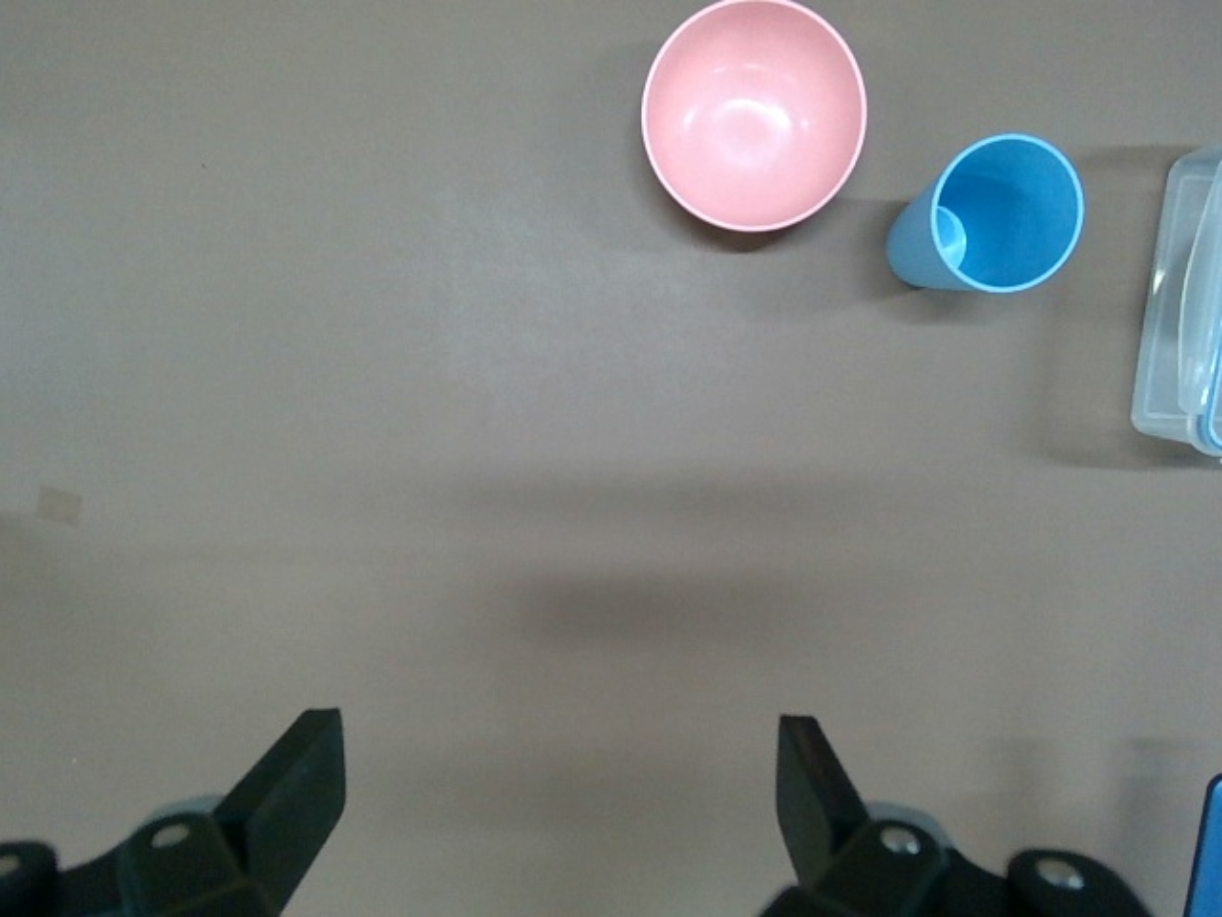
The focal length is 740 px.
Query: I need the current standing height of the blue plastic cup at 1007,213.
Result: 4.0 inches.
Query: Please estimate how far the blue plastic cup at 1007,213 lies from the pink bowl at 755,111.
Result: 6.6 inches.
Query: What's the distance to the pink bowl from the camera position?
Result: 18.6 inches.
